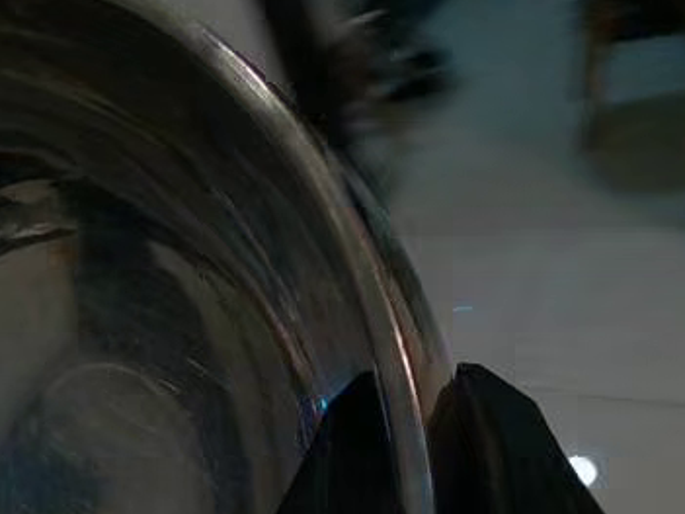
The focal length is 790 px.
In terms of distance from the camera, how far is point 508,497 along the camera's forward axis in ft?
0.241

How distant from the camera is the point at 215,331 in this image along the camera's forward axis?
0.400ft

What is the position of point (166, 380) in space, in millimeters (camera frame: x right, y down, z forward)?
(-29, 20, 128)

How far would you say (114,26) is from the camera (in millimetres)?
107

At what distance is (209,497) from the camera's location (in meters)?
0.122

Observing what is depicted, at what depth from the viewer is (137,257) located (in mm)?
131

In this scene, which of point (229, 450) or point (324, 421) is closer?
point (324, 421)

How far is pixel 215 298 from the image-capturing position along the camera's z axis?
0.122 m

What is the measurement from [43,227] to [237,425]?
0.177ft

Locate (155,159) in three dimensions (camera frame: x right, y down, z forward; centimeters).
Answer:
(-2.9, -1.5, 12.1)

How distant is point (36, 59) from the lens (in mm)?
125

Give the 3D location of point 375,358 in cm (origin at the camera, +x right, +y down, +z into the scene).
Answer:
(0.3, 1.1, 8.5)

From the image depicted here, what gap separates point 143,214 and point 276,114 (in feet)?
0.152

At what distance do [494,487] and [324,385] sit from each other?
3.5 centimetres

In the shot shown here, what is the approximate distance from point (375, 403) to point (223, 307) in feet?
0.143

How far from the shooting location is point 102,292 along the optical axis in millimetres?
136

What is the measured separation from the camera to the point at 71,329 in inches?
5.46

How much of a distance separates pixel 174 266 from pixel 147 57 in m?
0.035

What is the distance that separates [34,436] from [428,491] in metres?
0.088
